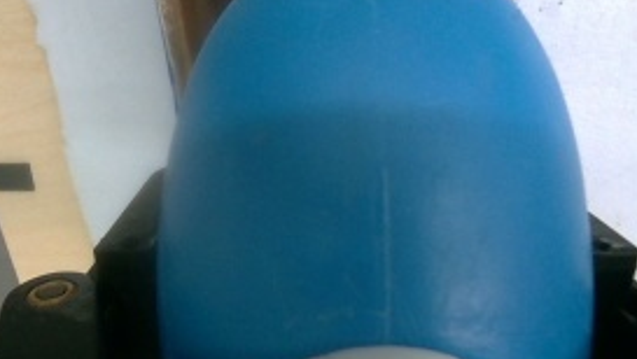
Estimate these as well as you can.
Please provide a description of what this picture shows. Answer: A smooth, rounded blue plastic object, apparently a bottle, fills the centre of the view between dark gripper parts, with pale and wood-toned areas behind it.
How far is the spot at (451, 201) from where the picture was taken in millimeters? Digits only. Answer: 65
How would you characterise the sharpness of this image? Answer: Somewhat soft and slightly blurred
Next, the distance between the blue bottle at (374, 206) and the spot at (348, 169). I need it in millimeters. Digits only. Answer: 6
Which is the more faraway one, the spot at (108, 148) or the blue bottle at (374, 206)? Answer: spot at (108, 148)
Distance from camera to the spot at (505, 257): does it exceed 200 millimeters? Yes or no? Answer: No
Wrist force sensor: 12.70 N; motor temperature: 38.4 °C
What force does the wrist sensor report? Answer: 12.70 N
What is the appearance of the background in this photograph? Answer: Pale white areas with some light wood tones
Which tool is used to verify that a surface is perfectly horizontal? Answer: A spirit level
